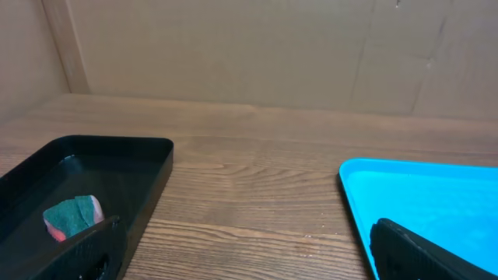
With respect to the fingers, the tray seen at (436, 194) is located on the right.
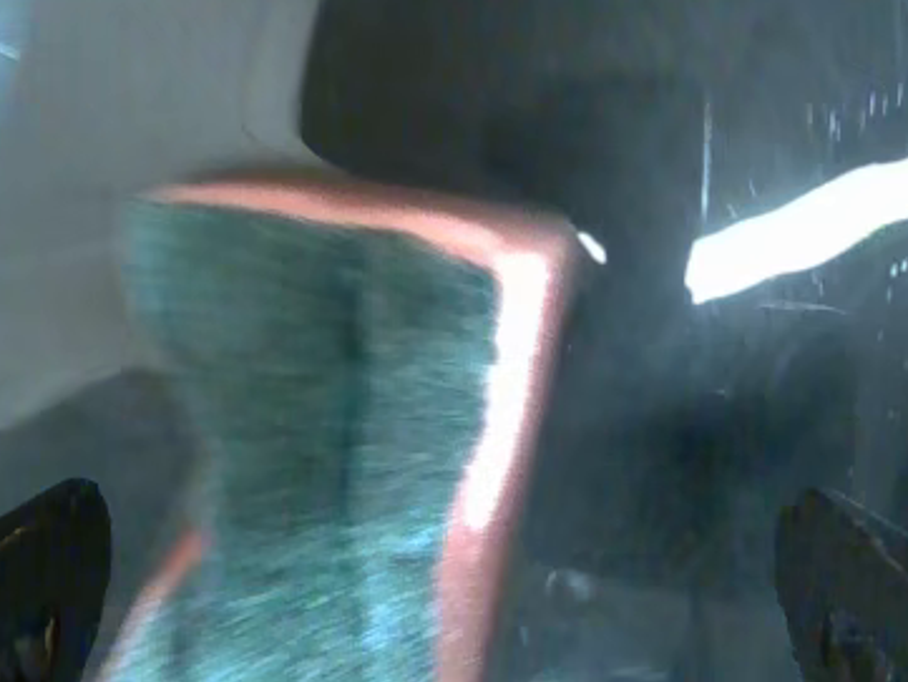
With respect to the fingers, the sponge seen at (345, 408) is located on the left.
